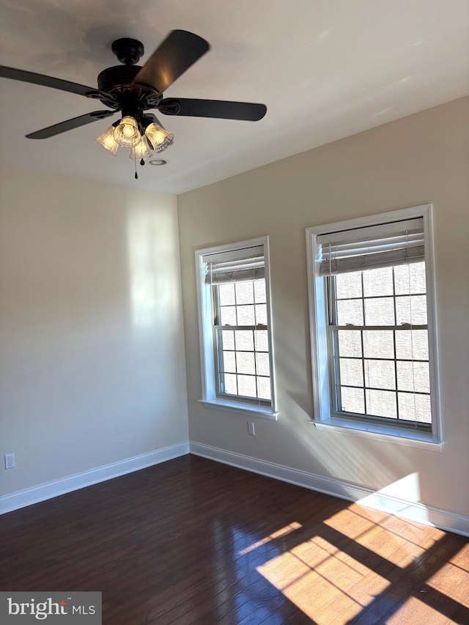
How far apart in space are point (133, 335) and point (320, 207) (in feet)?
7.06

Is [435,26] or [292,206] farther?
[292,206]

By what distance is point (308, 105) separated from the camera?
280 centimetres

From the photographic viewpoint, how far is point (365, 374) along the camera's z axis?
342 centimetres

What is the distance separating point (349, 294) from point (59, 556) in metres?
2.71

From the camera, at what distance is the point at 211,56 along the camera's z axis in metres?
2.20

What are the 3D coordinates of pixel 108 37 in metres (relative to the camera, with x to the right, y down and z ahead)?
(-0.57, -1.24, 2.02)

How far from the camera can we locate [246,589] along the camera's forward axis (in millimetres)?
2406

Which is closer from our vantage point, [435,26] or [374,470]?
[435,26]

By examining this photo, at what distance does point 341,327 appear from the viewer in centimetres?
352

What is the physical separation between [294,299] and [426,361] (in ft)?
3.73

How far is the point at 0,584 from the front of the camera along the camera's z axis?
255 centimetres

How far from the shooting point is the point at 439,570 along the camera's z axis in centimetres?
247

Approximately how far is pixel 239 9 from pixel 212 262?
2746 mm

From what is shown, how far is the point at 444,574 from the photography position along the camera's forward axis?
2.44 metres

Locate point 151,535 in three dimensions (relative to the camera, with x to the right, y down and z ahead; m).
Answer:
(-0.57, 1.53, 3.07)

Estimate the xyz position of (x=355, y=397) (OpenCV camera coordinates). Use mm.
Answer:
(943, 665, 3500)

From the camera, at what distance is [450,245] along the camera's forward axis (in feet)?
9.31

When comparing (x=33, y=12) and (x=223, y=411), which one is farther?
(x=223, y=411)

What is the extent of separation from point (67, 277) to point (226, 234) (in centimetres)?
150

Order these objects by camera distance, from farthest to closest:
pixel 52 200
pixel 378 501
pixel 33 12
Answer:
pixel 52 200 → pixel 378 501 → pixel 33 12

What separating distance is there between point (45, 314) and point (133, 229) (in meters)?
1.20

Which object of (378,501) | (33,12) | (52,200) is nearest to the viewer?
(33,12)
